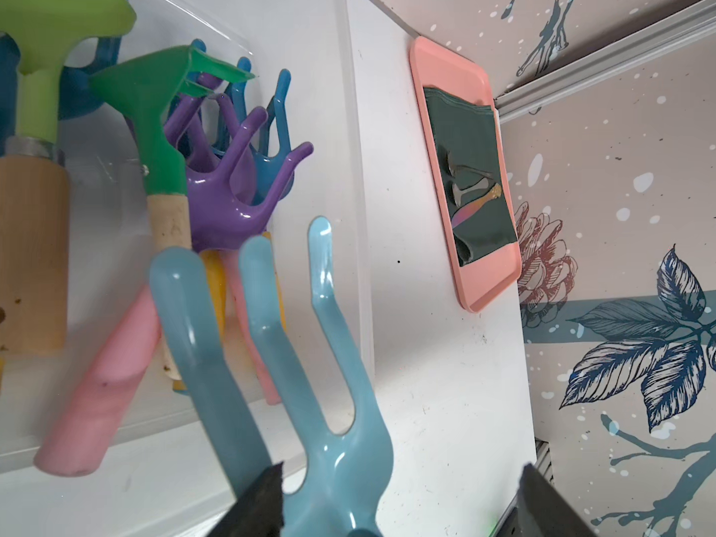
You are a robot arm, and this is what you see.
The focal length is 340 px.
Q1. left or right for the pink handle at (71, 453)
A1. left

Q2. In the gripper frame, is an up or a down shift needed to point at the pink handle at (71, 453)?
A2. down

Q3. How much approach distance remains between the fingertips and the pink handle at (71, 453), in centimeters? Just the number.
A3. 4.7

